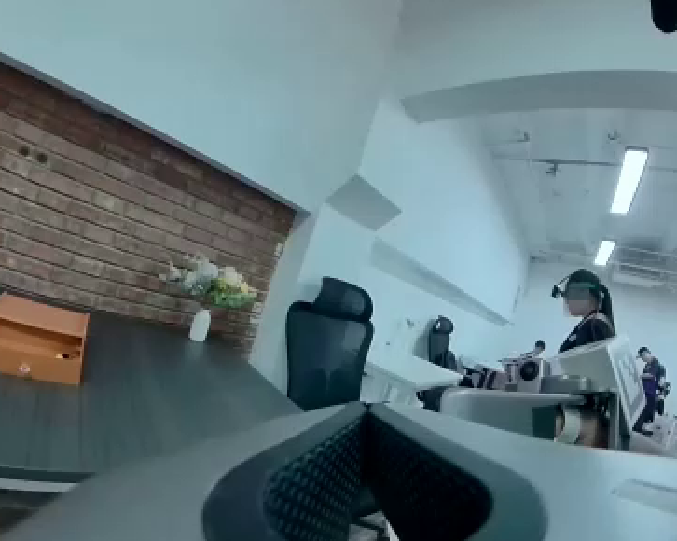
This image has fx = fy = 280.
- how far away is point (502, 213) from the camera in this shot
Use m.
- about 3.292 meters
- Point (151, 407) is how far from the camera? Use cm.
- about 51.2 centimeters
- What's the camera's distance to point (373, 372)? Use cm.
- about 160.3 centimeters
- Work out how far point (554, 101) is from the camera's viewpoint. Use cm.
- about 92.5 centimeters
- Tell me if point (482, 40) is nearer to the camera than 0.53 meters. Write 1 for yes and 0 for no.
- 0
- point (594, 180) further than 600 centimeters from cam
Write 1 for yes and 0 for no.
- 0
